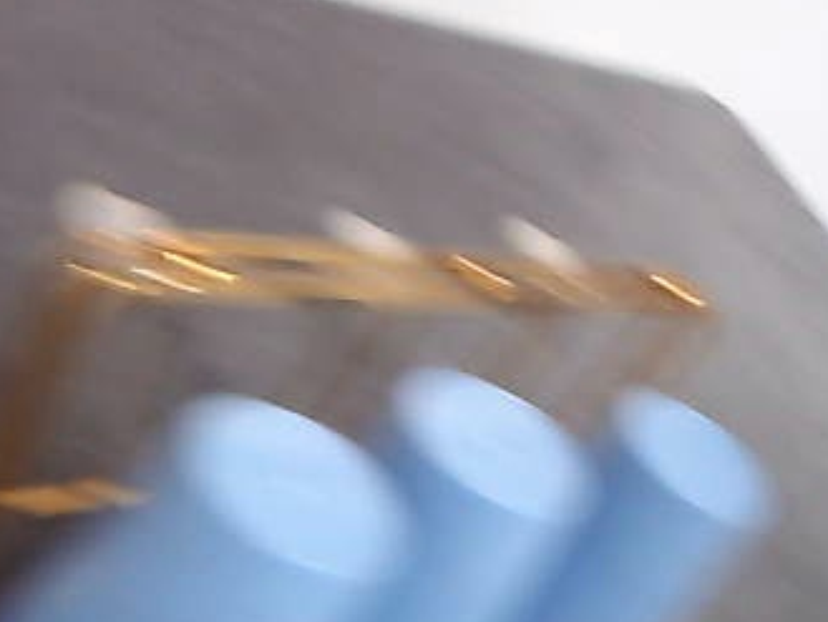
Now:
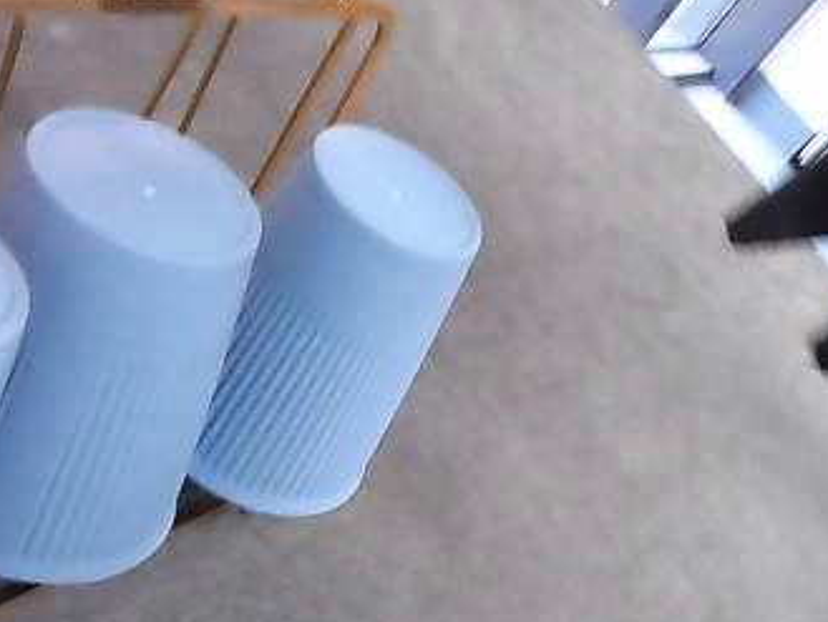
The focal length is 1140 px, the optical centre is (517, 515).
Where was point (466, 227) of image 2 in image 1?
[744, 487]
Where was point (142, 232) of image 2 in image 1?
[483, 479]
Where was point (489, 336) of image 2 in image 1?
[724, 568]
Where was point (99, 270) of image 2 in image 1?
[444, 508]
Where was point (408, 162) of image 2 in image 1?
[697, 424]
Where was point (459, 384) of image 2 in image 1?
[693, 612]
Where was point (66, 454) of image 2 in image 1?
out of view
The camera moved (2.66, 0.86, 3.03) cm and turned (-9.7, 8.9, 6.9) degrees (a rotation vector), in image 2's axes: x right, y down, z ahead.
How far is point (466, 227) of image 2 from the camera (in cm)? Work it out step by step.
In image 1: (744, 487)
Lens distortion: small
With the camera's turn undone = (744, 487) rotated by (9.7, -8.9, -6.9) degrees = (550, 277)
Disparity in x = 550 - 466 = 84 px
Pixels from centre = 550 - 517 = 33 px
Depth = (focal length * move right - pixels from centre * move ahead) / disparity = (1140 * 2.66 - 33 * 3.03) / 84 = (3032.4 - 99.99) / 84 = 2932.41 / 84 = 34.9 cm
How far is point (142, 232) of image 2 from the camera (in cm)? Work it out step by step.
In image 1: (483, 479)
Lens distortion: small
With the camera's turn undone = (483, 479) rotated by (9.7, -8.9, -6.9) degrees = (285, 296)
Disparity in x = 285 - 142 = 143 px
Pixels from centre = 285 - 517 = -232 px
Depth = (focal length * move right - pixels from centre * move ahead) / disparity = (1140 * 2.66 - (-232) * 3.03) / 143 = (3032.4 - (-702.96)) / 143 = 3735.36 / 143 = 26.1 cm
